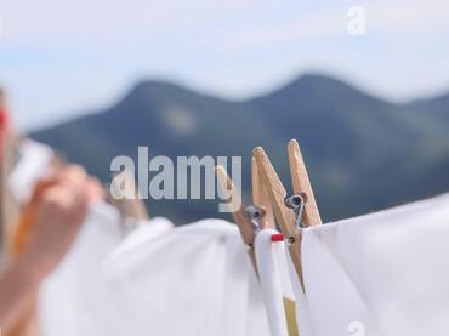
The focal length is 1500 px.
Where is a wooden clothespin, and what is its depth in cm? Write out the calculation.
Location: (291, 204)
Edge pixels: (288, 143), (303, 289)
Size in the image = √((303 - 288)² + (289 - 143)²) = 147 px
Actual size ≈ 7.1 cm
Depth = focal length · actual size / size in the image = 1500 · 7.1 / 147 = 72.4 cm
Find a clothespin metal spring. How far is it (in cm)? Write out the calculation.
Location: (299, 214)
Edge pixels: (293, 243), (296, 194)
Size in the image = √((296 - 293)² + (243 - 194)²) = 49 px
Actual size ≈ 2.3 cm
Depth = focal length · actual size / size in the image = 1500 · 2.3 / 49 = 70.4 cm
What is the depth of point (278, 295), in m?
0.756
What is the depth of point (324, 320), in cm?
71.6
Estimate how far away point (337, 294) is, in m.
0.708
